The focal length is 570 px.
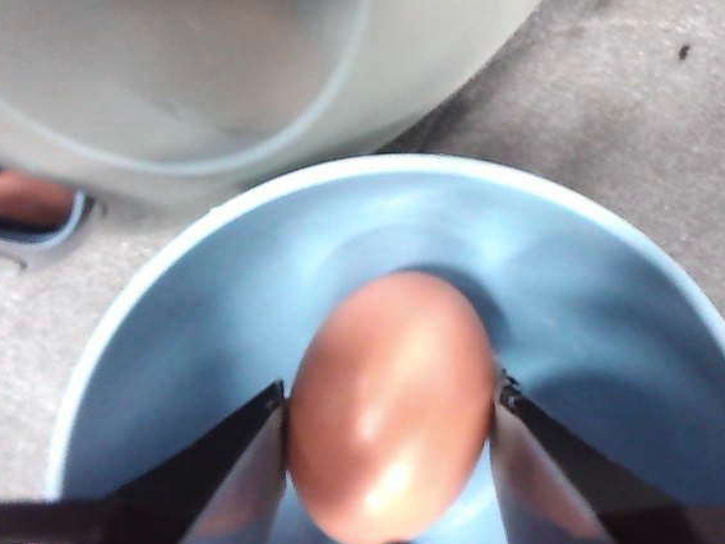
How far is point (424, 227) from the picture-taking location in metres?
0.120

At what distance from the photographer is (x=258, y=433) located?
0.103 m

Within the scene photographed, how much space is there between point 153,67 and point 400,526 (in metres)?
0.111

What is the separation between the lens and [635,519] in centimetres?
6.9

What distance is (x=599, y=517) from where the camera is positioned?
77 mm

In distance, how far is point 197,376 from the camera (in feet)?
0.375

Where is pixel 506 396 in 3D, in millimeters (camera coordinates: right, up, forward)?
(30, -26, 118)

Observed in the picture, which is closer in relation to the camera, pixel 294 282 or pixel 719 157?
pixel 294 282

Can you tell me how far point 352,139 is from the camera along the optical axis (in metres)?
0.143

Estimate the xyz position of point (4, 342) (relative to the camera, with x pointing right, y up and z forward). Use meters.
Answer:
(-0.095, -0.019, 0.157)

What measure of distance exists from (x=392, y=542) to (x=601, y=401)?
54 mm

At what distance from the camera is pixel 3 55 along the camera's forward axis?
12.9 centimetres

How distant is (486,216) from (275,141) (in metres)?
0.057

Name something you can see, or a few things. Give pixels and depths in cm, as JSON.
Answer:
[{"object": "smooth brown egg", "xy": [392, 408], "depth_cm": 10.7}]

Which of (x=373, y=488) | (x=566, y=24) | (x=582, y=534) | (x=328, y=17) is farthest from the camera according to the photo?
(x=566, y=24)

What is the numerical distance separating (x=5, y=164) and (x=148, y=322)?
6.8 centimetres

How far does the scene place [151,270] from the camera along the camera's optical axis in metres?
0.096

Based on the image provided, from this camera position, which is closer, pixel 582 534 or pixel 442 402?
pixel 582 534
